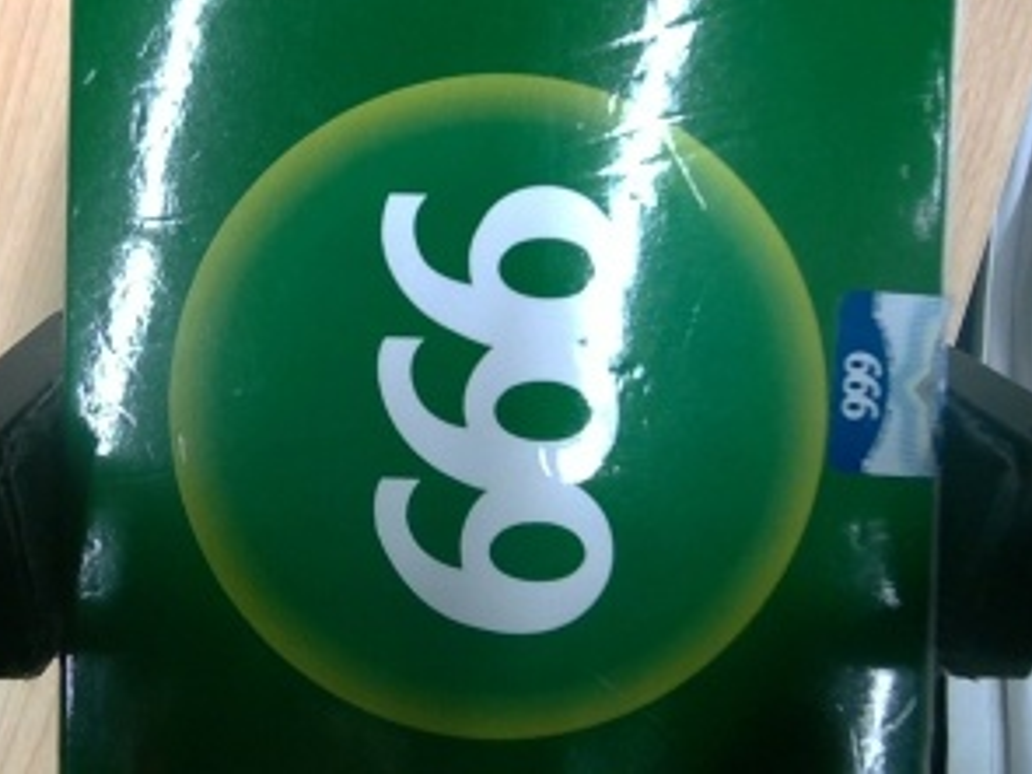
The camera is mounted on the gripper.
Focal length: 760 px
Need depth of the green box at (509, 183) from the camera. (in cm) approximately 6.4 centimeters
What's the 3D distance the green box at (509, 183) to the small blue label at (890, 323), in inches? approximately 1.4 inches
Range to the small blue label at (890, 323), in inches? approximately 2.5 inches
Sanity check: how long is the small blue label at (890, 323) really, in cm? approximately 1.5 centimeters
